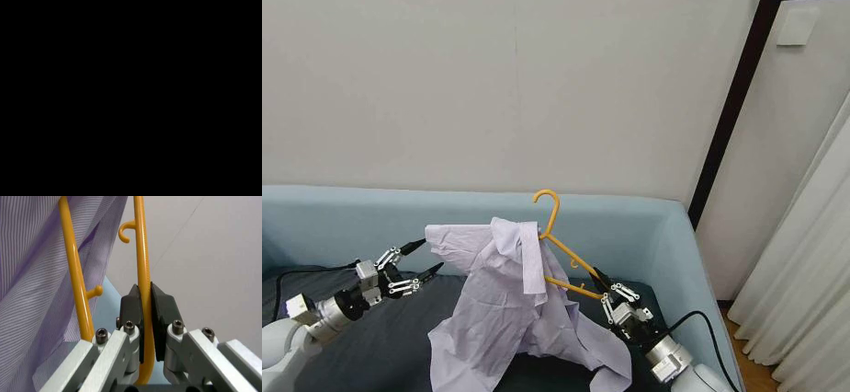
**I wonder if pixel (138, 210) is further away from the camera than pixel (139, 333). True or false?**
True

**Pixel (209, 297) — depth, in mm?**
614 mm

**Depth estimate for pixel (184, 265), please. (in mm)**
668 mm

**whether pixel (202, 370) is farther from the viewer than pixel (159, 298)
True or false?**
False

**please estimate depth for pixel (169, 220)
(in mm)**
717 mm

